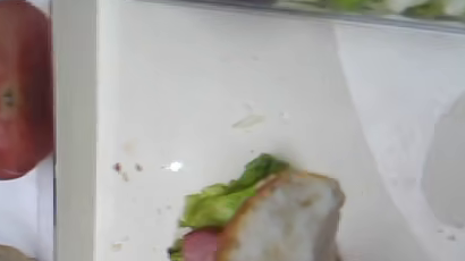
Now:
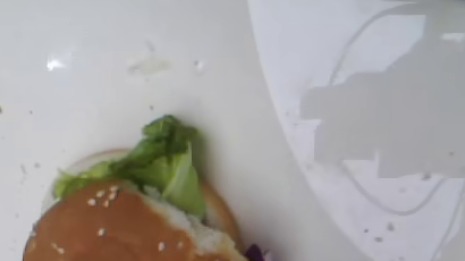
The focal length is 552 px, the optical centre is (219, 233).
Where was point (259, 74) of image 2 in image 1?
[332, 113]
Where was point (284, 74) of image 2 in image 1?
[352, 110]
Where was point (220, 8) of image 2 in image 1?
[298, 69]
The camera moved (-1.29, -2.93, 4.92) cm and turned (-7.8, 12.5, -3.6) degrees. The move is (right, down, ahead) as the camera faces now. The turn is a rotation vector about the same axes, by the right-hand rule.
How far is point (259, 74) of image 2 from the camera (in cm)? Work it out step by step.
Same point in image 1: (332, 113)
Lens distortion: small
With the camera's turn undone = (332, 113) rotated by (7.8, -12.5, 3.6) degrees = (222, 39)
Parallax in x = 222 - 259 = -37 px
Pixels from centre = 222 - 219 = 3 px
Depth = (focal length · move right - pixels from centre · move ahead) / parallax = (552 · (-1.29) - 3 · 4.92) / (-37) = (-712.08 - 14.76) / (-37) = -726.84 / (-37) = 19.6 cm
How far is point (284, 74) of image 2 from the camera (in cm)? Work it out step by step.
Same point in image 1: (352, 110)
Lens distortion: small
With the camera's turn undone = (352, 110) rotated by (7.8, -12.5, 3.6) degrees = (242, 38)
Parallax in x = 242 - 284 = -42 px
Pixels from centre = 242 - 219 = 23 px
Depth = (focal length · move right - pixels from centre · move ahead) / parallax = (552 · (-1.29) - 23 · 4.92) / (-42) = (-712.08 - 113.16) / (-42) = -825.24 / (-42) = 19.6 cm
